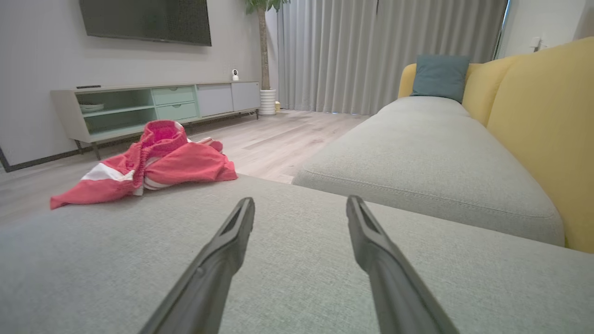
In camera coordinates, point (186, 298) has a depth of 6.1cm.
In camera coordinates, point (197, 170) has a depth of 40.0cm.
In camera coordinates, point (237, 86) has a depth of 271.6cm.
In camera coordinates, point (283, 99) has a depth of 410.1cm.
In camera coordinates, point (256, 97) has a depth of 305.2cm.
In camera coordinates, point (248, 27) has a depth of 312.7cm.
